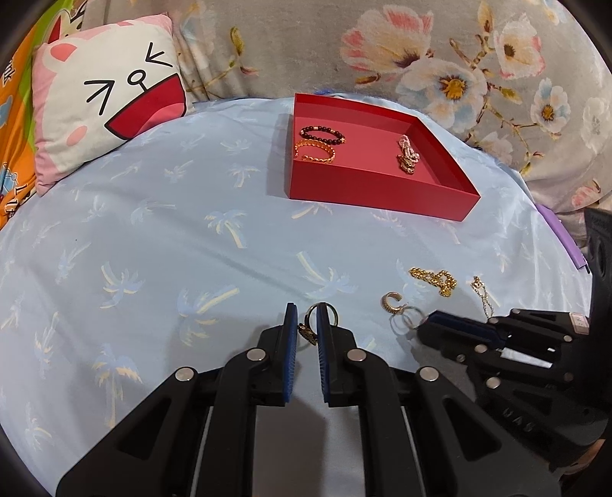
For this image, determine the depth of the surface at <187, 200>.
I'd estimate 21.8 cm.

Estimate the true distance between the surface at <187, 200> and the surface at <355, 119>.
That's roughly 33.8 cm.

What is the depth value of the surface at <174, 144>?
The depth is 30.6 cm.

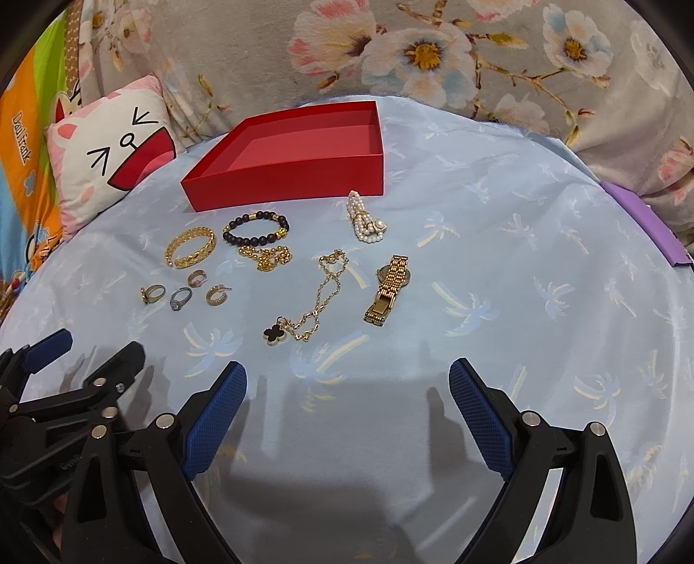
For this image, determine the depth of the surface at <207, 213>.
I'd estimate 28.8 cm.

Estimate the true distance between the surface at <404, 260> and the surface at <261, 191>.
That's roughly 18.3 cm.

What is the depth value of the surface at <261, 191>?
The depth is 27.5 cm.

